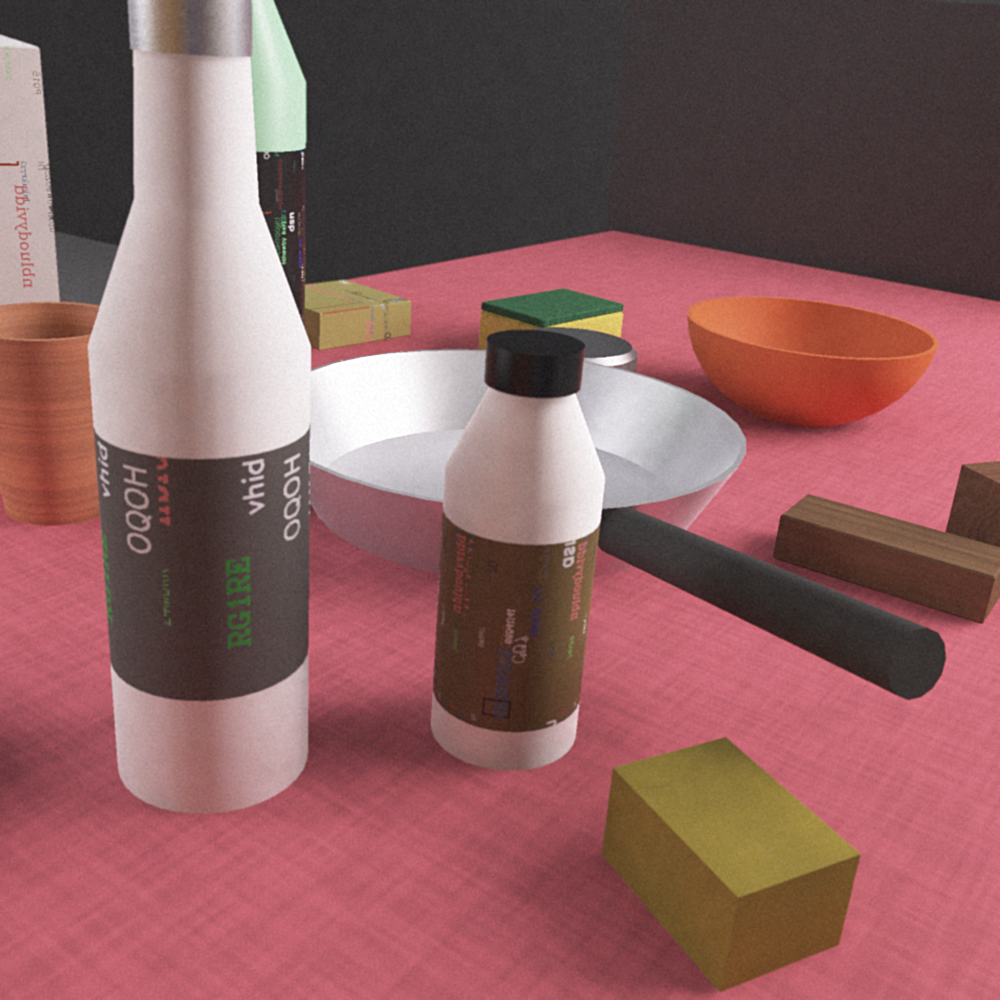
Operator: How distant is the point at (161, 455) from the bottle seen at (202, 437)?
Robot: The straight-line distance between the bottle seen at (202, 437) and the point at (161, 455) is 0.012 meters.
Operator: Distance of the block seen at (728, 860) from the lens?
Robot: The camera sees the block seen at (728, 860) at a depth of 0.295 meters.
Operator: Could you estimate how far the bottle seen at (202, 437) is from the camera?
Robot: The bottle seen at (202, 437) is at a depth of 0.299 meters.
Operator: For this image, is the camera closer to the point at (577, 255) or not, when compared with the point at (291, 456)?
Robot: No
